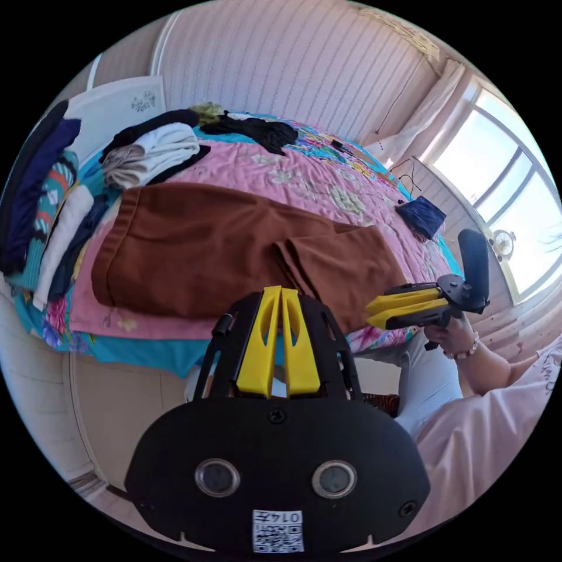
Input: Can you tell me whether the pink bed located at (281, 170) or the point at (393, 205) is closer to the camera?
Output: the pink bed located at (281, 170)
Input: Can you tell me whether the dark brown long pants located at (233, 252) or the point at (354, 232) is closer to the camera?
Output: the dark brown long pants located at (233, 252)
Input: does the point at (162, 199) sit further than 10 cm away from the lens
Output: yes
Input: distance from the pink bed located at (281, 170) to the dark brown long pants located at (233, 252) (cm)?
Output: approx. 46.9 cm
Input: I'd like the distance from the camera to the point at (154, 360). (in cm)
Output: approx. 24.0 cm
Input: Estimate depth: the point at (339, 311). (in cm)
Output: approx. 29.3 cm
